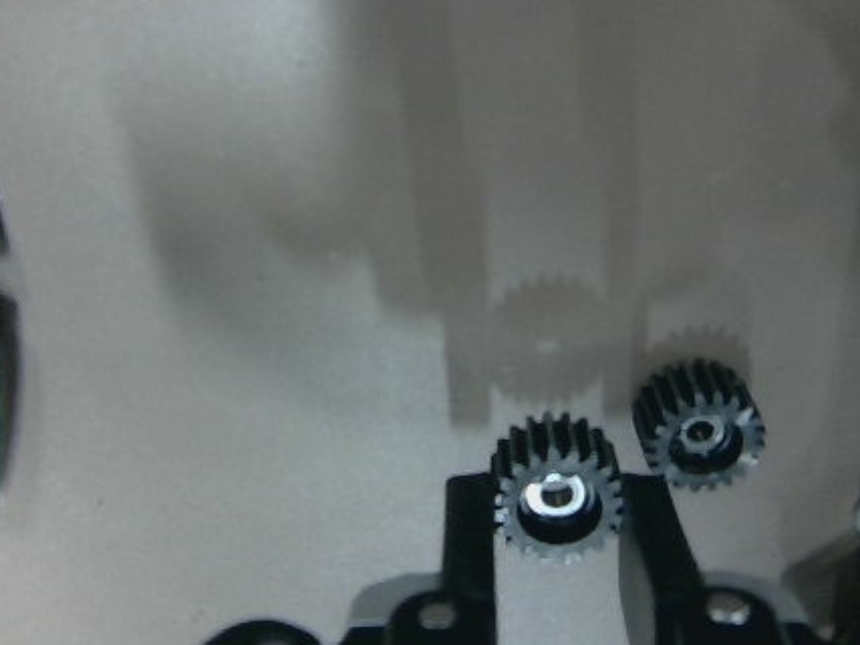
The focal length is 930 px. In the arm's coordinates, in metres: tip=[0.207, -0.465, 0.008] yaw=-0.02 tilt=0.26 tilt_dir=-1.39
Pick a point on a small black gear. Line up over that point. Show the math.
Small black gear: pixel (699, 422)
Where the gripper would land: (555, 534)
Error right in the image ≈ 0.027 m
Error up in the image ≈ 0.014 m
Image right, in the arm's axes = (cos(yaw), sin(yaw)) = (cos(-0.02), sin(-0.02)) = (1.000, -0.020)
Image up, in the arm's axes = (-sin(yaw), cos(yaw)) = (0.020, 1.000)
Move = error right × image right + error up × image up = 0.027 × (1.000, -0.020) + 0.014 × (0.020, 1.000) = (0.027, 0.013) m
Target = tip + move = (0.207, -0.465) + (0.027, 0.013) = (0.234, -0.452) m
Length of the move = √(0.027² + 0.013²) = 0.030 m
Already lined up (within 0.02 m)? 0.030 ≥ 0.02, so no
